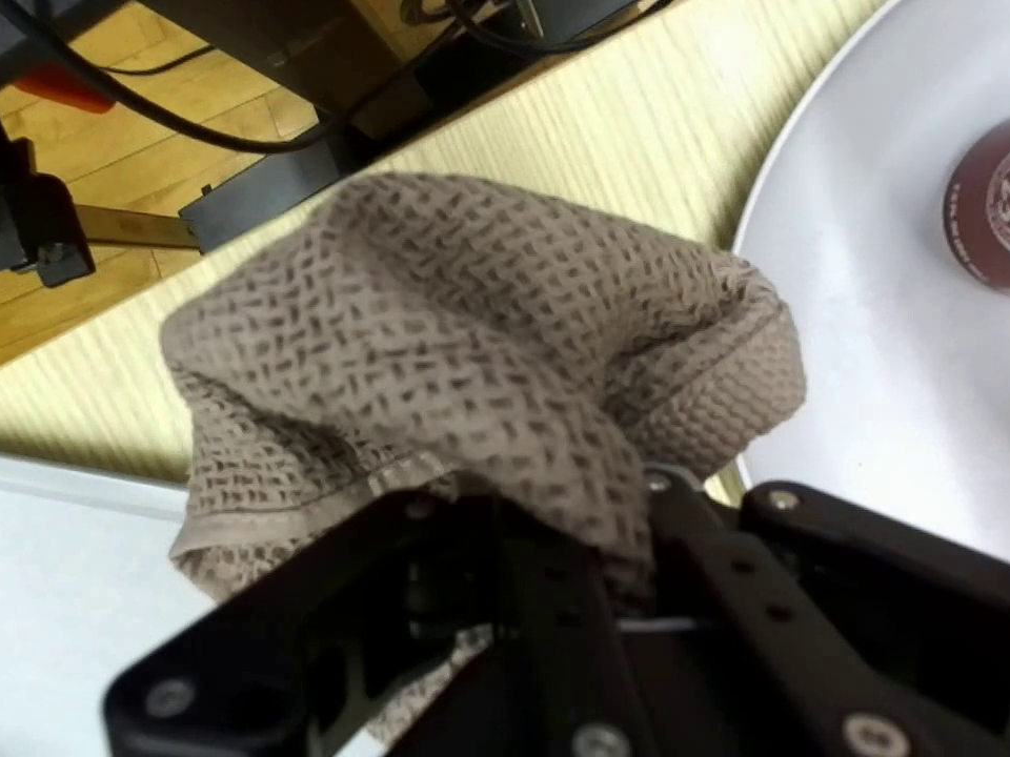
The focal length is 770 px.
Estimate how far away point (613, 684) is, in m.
0.076
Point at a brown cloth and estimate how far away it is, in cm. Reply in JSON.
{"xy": [483, 332], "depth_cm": 12.7}
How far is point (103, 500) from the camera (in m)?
0.299
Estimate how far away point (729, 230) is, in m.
0.251
